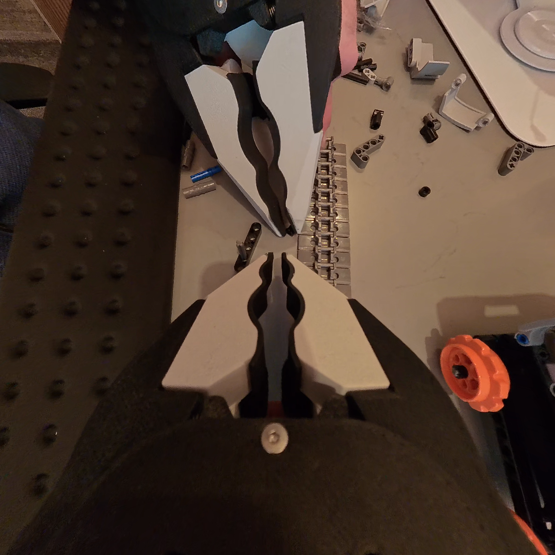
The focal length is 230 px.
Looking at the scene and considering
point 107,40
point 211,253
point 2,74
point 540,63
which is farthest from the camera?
point 2,74

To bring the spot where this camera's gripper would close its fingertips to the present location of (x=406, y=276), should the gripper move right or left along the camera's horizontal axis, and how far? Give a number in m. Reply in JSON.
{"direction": "right", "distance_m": 0.093}

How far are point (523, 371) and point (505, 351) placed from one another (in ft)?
0.04

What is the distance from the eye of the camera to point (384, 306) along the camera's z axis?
0.16m

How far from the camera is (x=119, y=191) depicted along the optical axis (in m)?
0.16

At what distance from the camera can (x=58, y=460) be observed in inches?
4.58

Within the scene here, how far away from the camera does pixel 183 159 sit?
0.18 metres

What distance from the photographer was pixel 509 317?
0.538 feet

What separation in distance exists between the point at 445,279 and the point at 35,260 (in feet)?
0.89

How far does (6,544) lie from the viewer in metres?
0.11

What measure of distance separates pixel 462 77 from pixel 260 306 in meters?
0.25

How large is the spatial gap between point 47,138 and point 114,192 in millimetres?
68

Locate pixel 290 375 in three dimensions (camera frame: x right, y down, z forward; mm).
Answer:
(8, 62, 148)

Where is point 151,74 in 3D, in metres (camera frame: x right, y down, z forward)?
(-0.099, -0.160, 0.183)

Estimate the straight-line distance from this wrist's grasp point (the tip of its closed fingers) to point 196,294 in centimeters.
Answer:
6.3

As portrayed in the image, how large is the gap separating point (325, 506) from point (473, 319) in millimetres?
178

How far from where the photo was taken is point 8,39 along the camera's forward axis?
1.27 meters

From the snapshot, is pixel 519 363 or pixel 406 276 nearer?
pixel 519 363

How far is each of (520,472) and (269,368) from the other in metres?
0.14

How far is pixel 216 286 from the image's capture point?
0.16 metres

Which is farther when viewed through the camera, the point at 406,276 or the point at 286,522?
the point at 406,276

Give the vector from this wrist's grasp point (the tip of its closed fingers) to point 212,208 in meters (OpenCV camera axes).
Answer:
(-0.051, -0.038, 0.026)

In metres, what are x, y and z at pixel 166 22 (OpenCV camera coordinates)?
(-0.050, -0.116, 0.106)

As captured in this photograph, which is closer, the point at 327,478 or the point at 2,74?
the point at 327,478

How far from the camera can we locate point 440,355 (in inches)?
6.14

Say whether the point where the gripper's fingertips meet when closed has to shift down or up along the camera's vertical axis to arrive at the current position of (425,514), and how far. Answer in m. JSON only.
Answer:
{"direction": "down", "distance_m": 0.055}

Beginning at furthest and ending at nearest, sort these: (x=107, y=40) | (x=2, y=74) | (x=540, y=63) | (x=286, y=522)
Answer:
(x=2, y=74)
(x=540, y=63)
(x=107, y=40)
(x=286, y=522)
